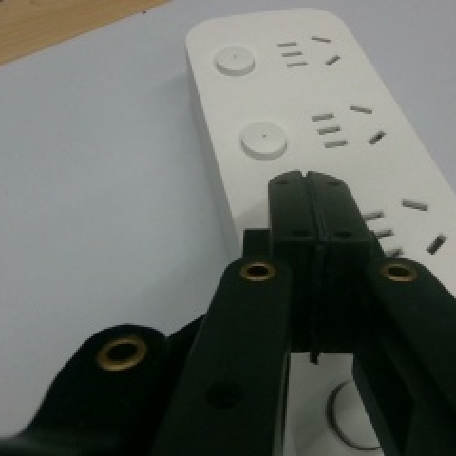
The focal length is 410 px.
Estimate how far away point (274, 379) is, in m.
0.05
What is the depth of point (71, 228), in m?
0.15
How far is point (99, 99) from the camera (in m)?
0.19
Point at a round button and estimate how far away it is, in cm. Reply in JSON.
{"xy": [265, 141], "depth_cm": 13.2}
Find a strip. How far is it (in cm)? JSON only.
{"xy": [291, 105], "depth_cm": 14.4}
